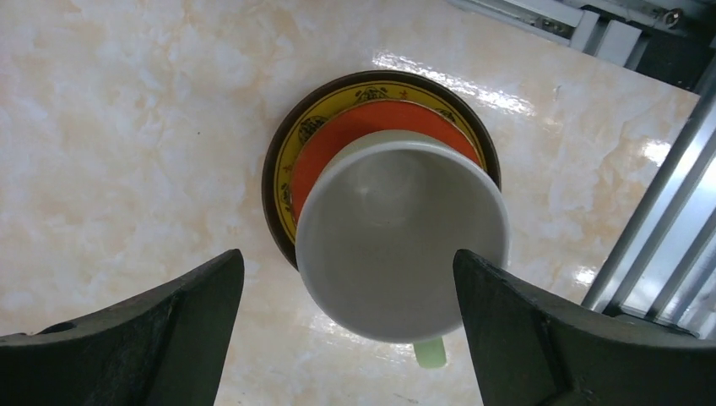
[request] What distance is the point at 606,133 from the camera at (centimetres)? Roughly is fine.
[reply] 23 cm, roughly.
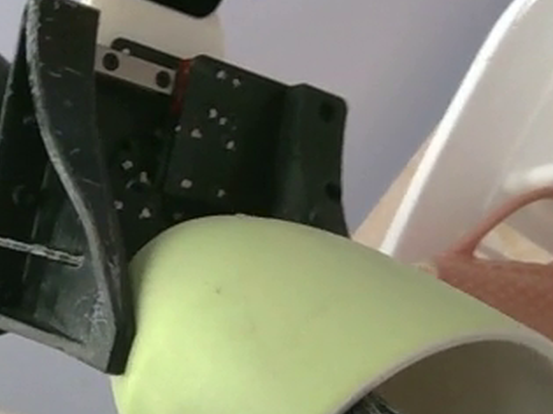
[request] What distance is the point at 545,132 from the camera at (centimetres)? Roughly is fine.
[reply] 43 cm, roughly.
